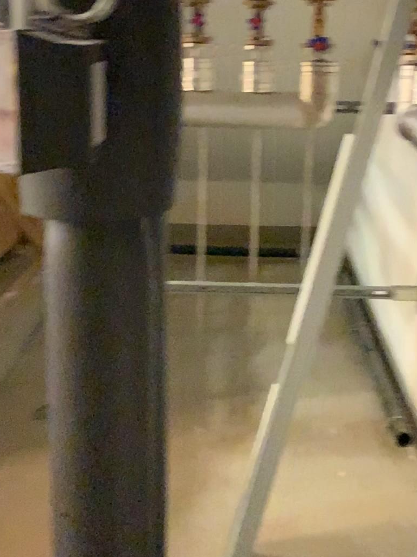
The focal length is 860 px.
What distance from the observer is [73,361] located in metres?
1.20

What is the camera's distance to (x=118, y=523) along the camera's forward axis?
1.30 meters

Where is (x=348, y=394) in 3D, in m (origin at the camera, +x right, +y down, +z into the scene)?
(0.59, 0.49, 3.63)

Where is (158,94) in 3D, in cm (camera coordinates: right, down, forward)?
(-6, -24, 110)

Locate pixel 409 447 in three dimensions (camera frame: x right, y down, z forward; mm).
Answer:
(764, 638, 3256)

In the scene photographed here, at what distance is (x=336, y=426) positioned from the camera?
3.37 metres

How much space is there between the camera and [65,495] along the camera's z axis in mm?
1259

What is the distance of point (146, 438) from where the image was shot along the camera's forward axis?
131 cm

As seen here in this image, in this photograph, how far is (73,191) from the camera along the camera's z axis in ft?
3.38

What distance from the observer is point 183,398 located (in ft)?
11.9

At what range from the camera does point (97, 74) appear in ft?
3.02

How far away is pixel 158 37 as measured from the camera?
1.08 m

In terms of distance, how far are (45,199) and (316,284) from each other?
1.16 metres
